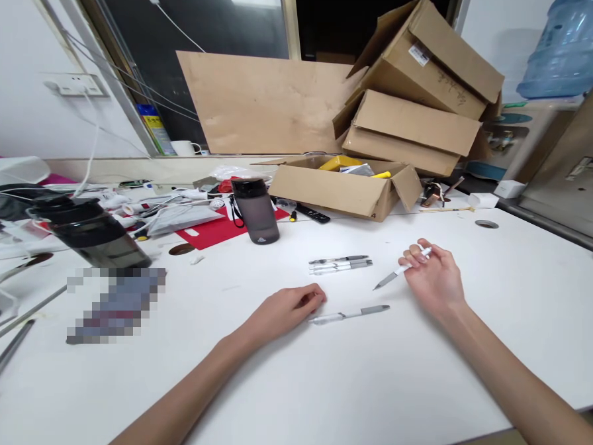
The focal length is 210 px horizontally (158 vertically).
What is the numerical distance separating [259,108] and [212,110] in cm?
21.2

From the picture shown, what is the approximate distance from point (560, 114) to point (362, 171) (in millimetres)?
742

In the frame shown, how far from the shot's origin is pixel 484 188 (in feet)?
2.46

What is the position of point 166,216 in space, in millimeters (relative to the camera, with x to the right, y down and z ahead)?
(-357, -27, 716)

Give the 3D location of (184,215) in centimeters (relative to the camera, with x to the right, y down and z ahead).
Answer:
(-31.2, -3.0, 71.5)

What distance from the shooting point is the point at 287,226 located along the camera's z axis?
0.67 meters

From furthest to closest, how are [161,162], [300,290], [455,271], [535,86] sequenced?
[161,162] → [535,86] → [300,290] → [455,271]

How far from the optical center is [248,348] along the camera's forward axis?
0.30m

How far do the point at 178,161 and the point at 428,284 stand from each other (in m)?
1.28

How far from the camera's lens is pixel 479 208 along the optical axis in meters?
0.62

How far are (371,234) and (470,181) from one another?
790 millimetres

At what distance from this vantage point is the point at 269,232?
575mm

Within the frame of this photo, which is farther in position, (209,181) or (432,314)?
(209,181)

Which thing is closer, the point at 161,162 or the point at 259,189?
the point at 259,189

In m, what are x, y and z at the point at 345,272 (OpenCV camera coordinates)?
(0.111, 0.147, 0.456)

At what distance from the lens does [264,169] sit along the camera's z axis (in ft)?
3.71

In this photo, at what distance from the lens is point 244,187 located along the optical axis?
19.12 inches

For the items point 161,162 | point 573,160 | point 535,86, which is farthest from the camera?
point 161,162

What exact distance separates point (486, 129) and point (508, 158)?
0.873 ft

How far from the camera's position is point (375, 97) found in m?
0.66

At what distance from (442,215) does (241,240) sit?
2.138 feet

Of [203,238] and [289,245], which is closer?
[289,245]

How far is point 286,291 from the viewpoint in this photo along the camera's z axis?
36.3 cm
